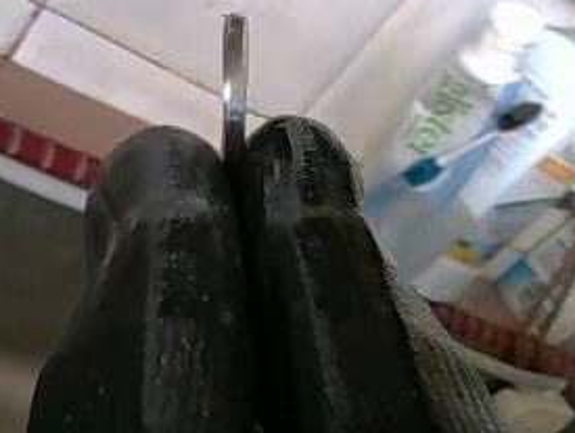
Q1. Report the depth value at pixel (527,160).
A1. around 52.9 centimeters

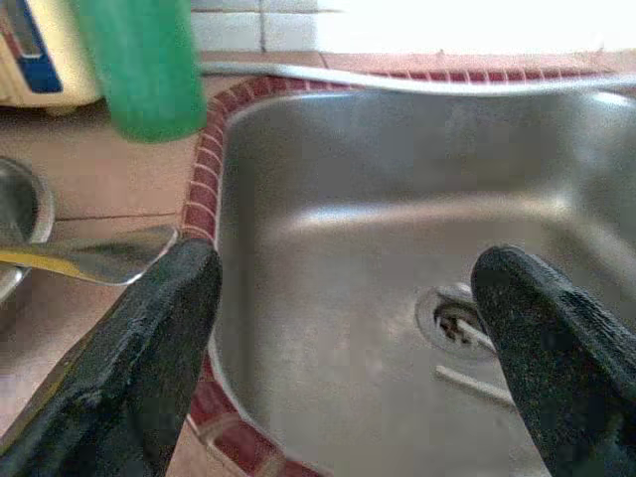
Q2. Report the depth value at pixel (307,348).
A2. around 32.0 centimeters

